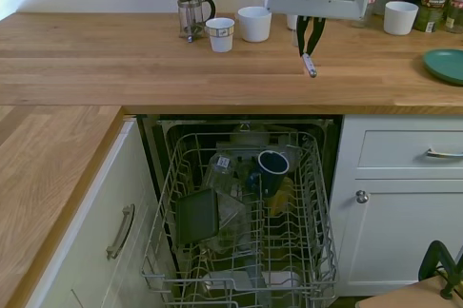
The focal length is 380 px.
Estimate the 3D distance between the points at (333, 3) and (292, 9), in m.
0.08
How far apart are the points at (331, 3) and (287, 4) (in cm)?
8.6
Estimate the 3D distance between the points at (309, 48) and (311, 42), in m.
0.02
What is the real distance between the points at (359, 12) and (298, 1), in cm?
12.6
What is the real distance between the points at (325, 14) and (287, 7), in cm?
7.9
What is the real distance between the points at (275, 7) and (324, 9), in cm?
9.7
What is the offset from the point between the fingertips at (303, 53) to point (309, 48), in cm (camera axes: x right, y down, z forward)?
1.0, -0.5, -2.0
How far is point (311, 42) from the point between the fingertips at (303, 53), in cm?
3.8
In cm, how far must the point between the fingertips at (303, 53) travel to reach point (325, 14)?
10.7
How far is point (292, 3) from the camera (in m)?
0.73
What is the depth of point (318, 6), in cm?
73.8
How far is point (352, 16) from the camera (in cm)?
75.6
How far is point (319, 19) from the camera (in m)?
0.77
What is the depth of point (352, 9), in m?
0.75
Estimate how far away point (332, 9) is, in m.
0.74
